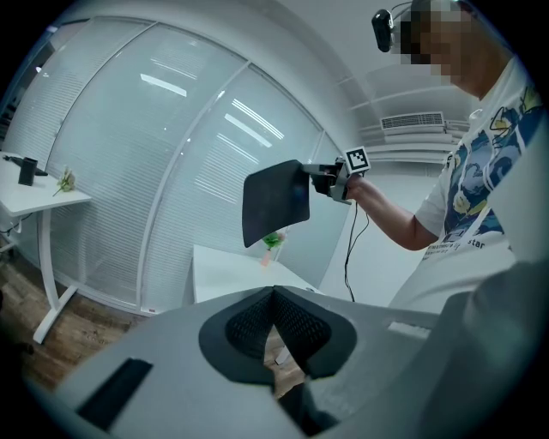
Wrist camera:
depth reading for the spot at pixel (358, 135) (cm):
192.0
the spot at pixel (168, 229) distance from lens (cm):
76.4
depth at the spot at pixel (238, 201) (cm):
101.7
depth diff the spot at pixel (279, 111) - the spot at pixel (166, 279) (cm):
28.0
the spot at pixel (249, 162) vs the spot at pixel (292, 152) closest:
spot at pixel (249, 162)
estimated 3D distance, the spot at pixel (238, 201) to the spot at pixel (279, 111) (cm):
98.9
